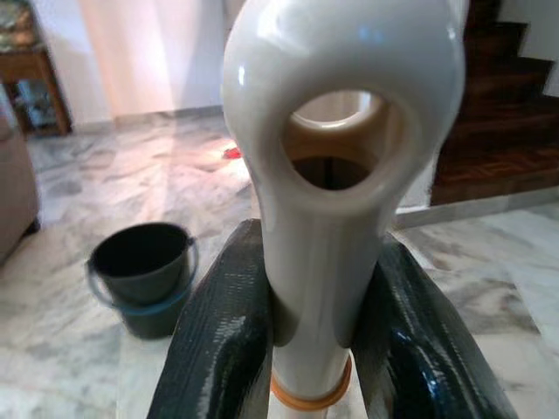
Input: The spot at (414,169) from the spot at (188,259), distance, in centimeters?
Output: 98.9 cm.
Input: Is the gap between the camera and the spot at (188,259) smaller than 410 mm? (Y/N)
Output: N.
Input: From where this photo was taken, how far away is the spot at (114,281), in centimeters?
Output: 87.8 cm.
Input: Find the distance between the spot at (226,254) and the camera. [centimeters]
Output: 7.3 cm.
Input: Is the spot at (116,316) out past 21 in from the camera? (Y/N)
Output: Y.
